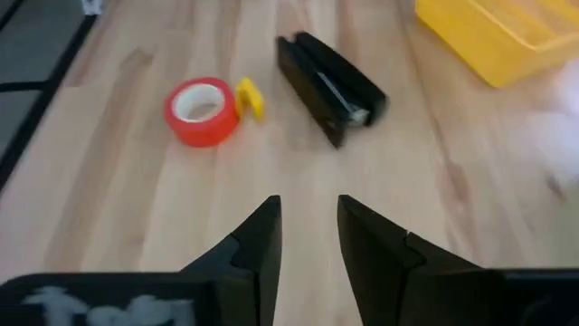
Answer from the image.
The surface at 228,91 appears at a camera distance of two hundred fifty-eight millimetres.
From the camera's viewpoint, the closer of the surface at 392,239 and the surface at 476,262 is the surface at 392,239.
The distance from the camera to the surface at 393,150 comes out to two hundred forty-one millimetres.
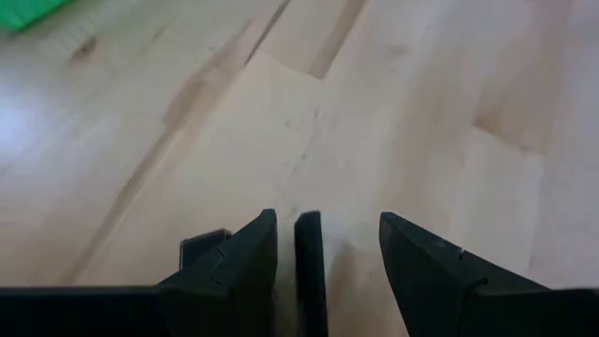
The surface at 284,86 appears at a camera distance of two hundred one millimetres.
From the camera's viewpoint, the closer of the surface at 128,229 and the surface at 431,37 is the surface at 128,229.
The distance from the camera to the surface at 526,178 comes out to two hundred millimetres.
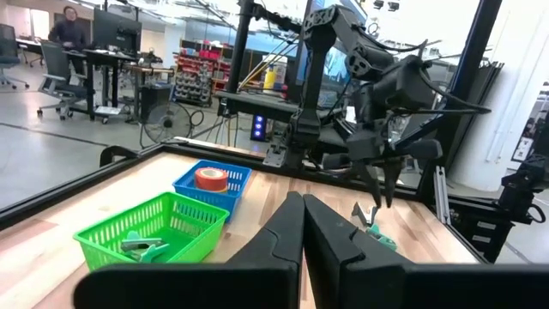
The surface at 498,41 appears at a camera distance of three thousand two hundred seventy-six millimetres.
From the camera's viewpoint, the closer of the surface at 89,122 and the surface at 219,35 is the surface at 89,122.
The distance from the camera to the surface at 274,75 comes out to one thousand six hundred fourteen millimetres.
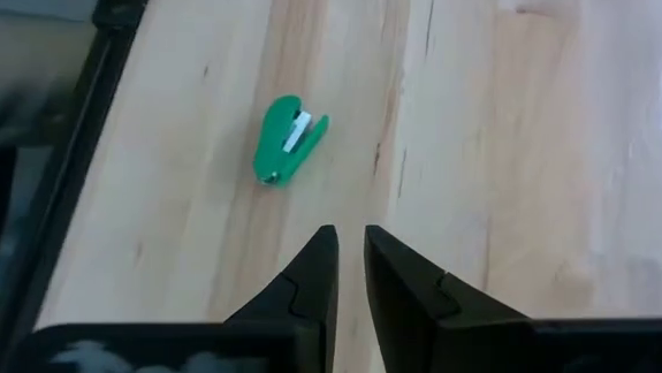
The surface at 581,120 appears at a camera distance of one hundred eighty-two millimetres.
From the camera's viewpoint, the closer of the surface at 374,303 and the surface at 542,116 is the surface at 374,303.
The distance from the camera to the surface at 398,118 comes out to one hundred eighty-one millimetres.
